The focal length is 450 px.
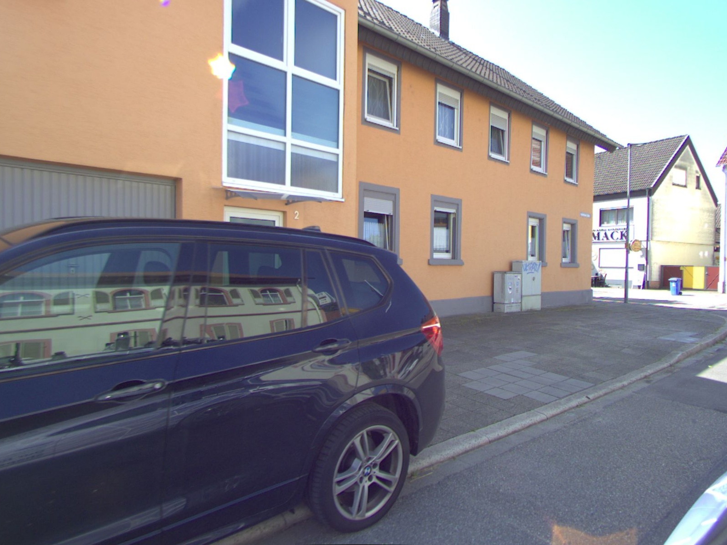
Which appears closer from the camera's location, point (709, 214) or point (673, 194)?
point (673, 194)

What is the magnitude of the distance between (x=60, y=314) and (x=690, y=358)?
346 inches

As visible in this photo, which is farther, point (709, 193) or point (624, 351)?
point (709, 193)

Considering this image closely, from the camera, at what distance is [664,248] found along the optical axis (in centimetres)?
3039

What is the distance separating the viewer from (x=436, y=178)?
1095 cm

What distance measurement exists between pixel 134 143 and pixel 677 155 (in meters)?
35.6

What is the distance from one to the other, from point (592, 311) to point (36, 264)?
14154 mm

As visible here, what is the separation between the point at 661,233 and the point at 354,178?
28.8 metres

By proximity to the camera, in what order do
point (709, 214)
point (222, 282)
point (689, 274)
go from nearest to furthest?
point (222, 282)
point (689, 274)
point (709, 214)

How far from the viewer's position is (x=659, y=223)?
2978 centimetres

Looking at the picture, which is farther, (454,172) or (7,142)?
(454,172)

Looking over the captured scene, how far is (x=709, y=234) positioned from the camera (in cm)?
3364

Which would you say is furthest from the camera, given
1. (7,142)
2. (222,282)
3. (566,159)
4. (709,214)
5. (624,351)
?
(709,214)

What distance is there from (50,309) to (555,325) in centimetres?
940

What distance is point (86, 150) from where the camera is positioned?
16.6 feet

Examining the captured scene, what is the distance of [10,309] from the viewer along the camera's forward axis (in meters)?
2.76

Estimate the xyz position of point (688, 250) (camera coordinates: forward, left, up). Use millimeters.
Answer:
(32080, -22944, 1519)

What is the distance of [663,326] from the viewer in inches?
408

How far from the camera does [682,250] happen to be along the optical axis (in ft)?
103

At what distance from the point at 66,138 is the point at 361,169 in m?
5.49

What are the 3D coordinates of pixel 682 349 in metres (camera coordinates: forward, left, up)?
(7.75, -5.42, -1.27)

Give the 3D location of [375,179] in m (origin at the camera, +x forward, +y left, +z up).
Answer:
(9.60, -0.27, 1.91)

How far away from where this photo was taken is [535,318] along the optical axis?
10.9 m
